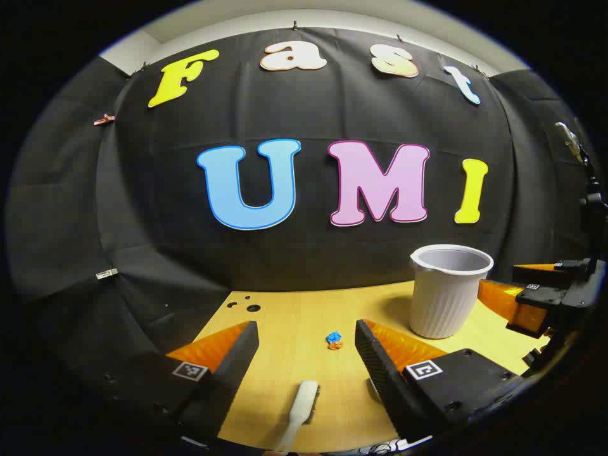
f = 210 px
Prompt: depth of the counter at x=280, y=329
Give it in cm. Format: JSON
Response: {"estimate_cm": 54.7}

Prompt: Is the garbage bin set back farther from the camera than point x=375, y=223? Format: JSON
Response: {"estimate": false}

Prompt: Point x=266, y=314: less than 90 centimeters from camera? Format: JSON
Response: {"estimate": true}

